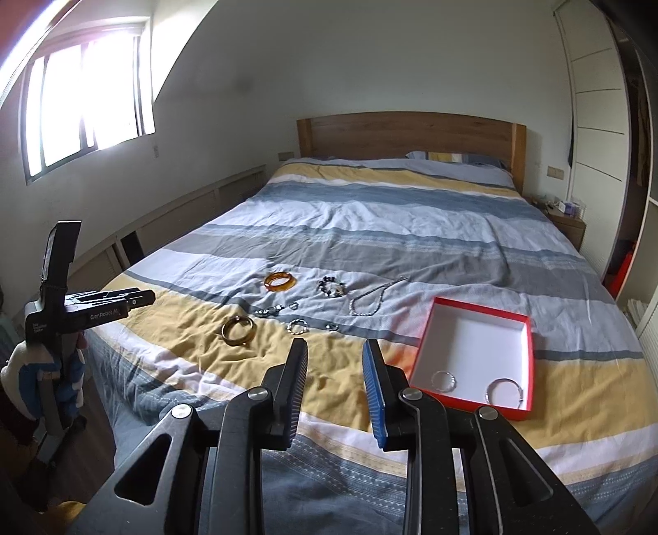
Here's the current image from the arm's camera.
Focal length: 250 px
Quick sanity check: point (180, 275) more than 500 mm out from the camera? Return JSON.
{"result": true}
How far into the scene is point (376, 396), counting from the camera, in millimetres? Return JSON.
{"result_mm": 83}
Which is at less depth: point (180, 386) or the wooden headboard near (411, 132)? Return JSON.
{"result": "point (180, 386)"}
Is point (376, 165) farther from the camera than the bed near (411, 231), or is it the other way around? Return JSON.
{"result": "point (376, 165)"}
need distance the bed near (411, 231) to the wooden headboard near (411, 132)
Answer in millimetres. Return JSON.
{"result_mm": 1269}
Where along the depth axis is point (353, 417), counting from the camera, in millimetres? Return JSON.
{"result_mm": 325}
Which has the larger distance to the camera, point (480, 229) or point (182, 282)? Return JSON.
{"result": "point (480, 229)"}
